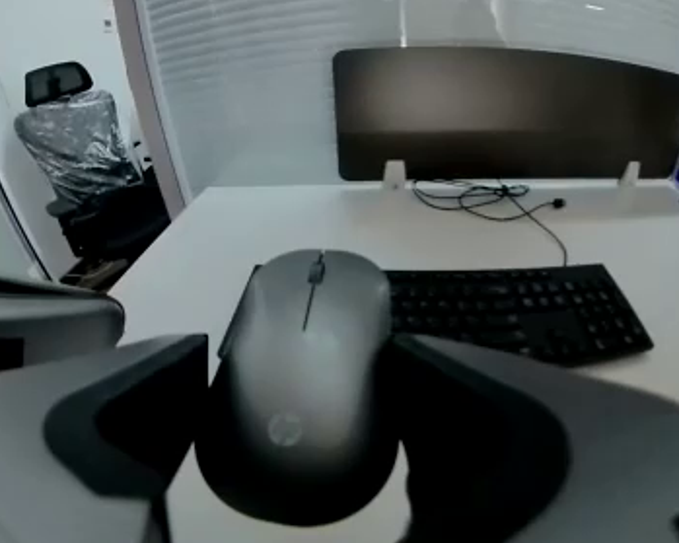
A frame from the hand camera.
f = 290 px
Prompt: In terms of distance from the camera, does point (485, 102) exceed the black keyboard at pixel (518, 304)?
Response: Yes.

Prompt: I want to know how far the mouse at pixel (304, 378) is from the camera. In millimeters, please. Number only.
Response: 88

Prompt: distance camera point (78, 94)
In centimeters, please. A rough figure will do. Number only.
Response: 91

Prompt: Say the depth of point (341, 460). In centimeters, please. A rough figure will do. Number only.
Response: 8

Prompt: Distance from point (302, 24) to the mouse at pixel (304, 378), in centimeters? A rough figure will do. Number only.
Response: 54

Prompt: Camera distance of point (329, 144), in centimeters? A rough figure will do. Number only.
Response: 53

